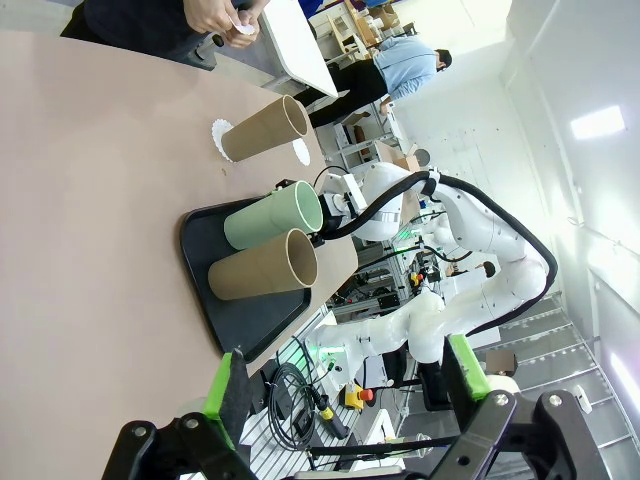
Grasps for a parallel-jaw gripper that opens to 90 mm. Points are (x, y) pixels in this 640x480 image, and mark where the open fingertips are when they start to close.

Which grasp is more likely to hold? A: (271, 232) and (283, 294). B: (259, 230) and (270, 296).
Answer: A

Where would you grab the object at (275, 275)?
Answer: [[271, 233], [288, 294]]

